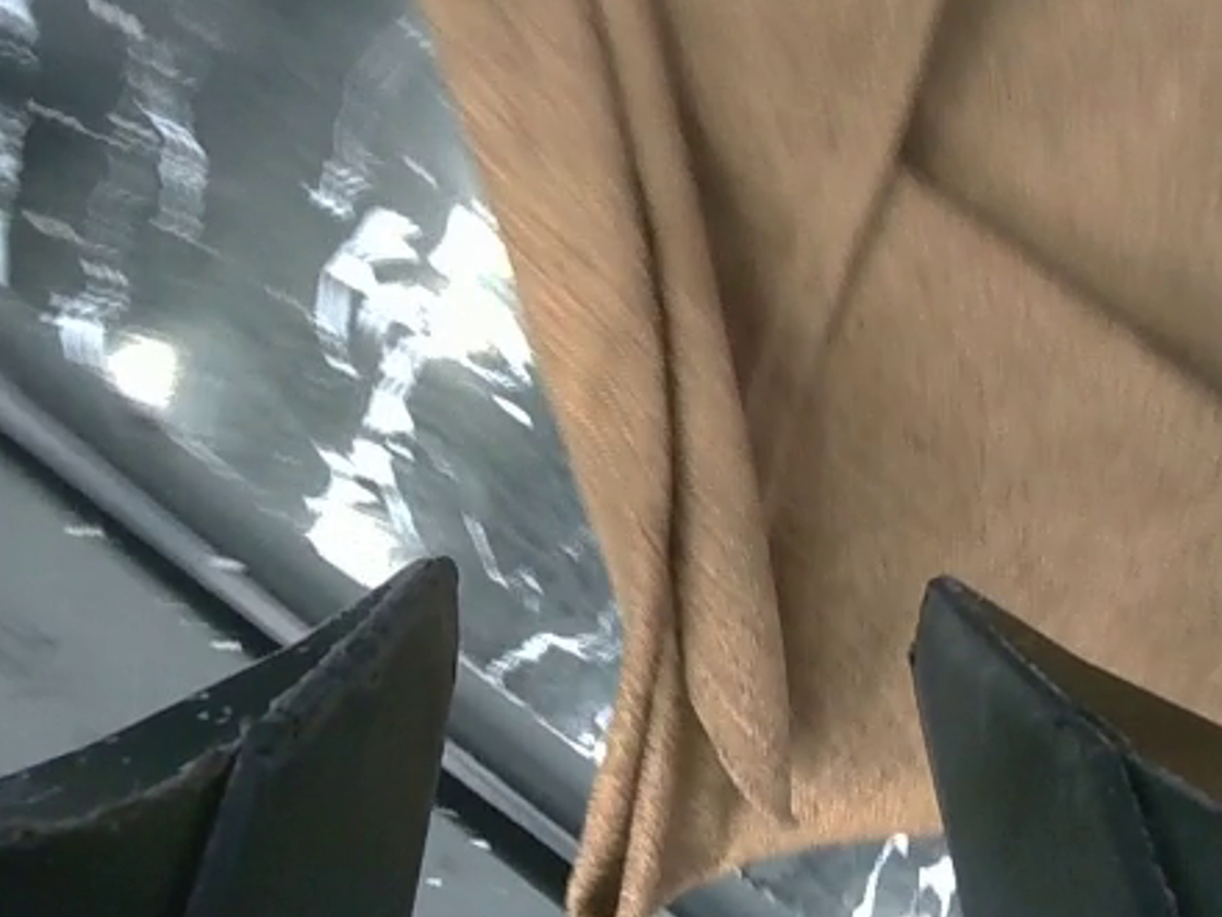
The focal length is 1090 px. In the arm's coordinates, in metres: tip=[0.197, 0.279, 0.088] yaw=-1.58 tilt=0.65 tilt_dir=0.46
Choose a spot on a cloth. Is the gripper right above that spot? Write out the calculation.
Cloth: pixel (1023, 182)
Where the gripper would land: (791, 458)
Error right in the picture ≈ 0.039 m
Error up in the picture ≈ 0.052 m
Picture right, in the arm's axes = (cos(yaw), sin(yaw)) = (cos(-1.58), sin(-1.58)) = (-0.009, -1.000)
Picture up, in the arm's axes = (-sin(yaw), cos(yaw)) = (1.000, -0.009)
Move = error right · picture right + error up · picture up = 0.039 · (-0.009, -1.000) + 0.052 · (1.000, -0.009) = (0.052, -0.039) m
Target = tip + move = (0.197, 0.279) + (0.052, -0.039) = (0.249, 0.240) m
Distance to move = √(0.052² + (-0.039)²) = 0.065 m
Lined up (within 0.02 m)? 0.065 ≥ 0.02, so no
